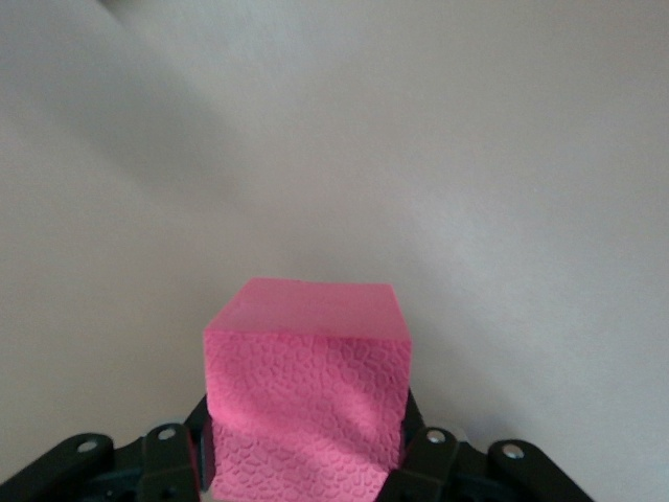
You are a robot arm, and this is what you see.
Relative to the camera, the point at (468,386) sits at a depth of 433 millimeters.
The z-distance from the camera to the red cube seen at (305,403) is 115 millimeters.
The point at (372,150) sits 349 millimeters from the camera.
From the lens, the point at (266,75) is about 324 millimeters away.
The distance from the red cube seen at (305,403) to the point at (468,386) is 364 millimeters.
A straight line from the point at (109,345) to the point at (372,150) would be 309 millimeters long.
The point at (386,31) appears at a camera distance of 320 millimeters.
